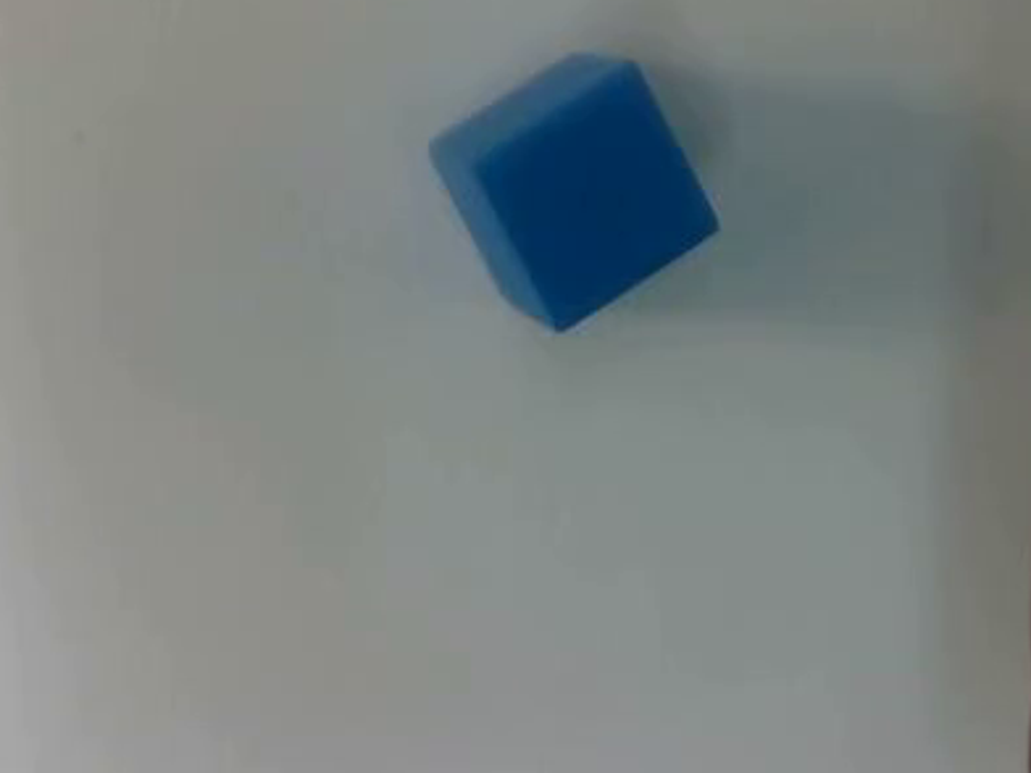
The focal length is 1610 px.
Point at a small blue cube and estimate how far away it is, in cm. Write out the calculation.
Position in the image: (574, 187)
Edges: (518, 87), (630, 287)
Size in the image = sqrt((630 - 518)^2 + (287 - 87)^2) = 229 px
Real size: about 3.6 cm
Depth = focal length * real size / size in the image = 1610 * 3.6 / 229 = 25.3 cm
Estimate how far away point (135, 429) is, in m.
0.251
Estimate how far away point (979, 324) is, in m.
0.294
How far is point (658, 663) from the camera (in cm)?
28.8
